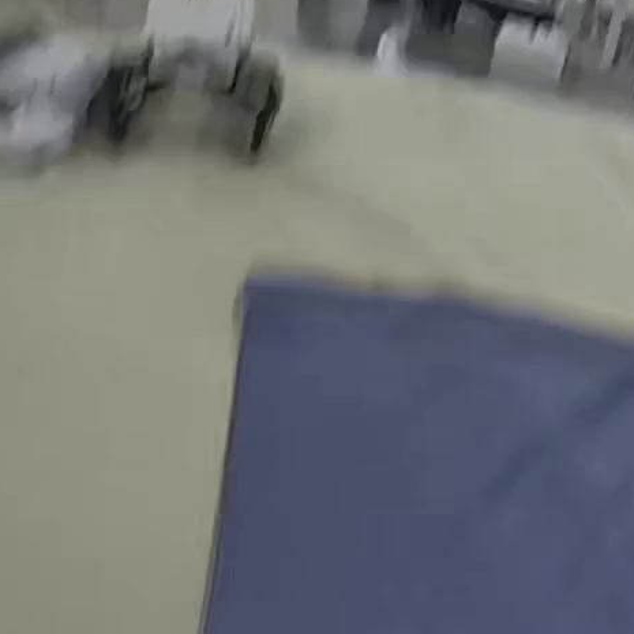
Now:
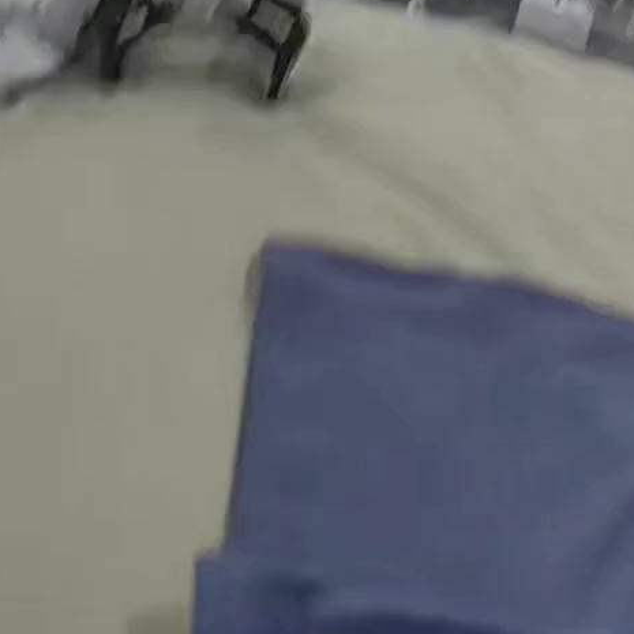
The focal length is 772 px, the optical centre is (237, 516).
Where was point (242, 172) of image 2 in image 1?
[225, 220]
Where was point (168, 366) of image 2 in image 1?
[172, 362]
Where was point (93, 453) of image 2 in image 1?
[121, 418]
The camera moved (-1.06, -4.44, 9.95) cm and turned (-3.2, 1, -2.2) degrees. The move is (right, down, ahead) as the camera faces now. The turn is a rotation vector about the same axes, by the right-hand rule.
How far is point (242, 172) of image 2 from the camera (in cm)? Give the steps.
In image 1: (225, 220)
Lens distortion: too large to triangulate
Estimated depth ≈ 37.9 cm
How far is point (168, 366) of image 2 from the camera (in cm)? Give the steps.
In image 1: (172, 362)
Lens distortion: small
Corrected for the turn = (172, 362) rotated by (3.2, -1, 2.2) degrees = (164, 314)
Disparity in y = 314 - 366 = -52 px
Pixels from centre = 314 - 516 = -202 px
Depth = (focal length * move down - pixels from centre * move ahead) / disparity = (772 * (-4.44) - (-202) * 9.95) / (-52) = (-3427.68 - (-2009.9)) / (-52) = -1417.78 / (-52) = 27.3 cm
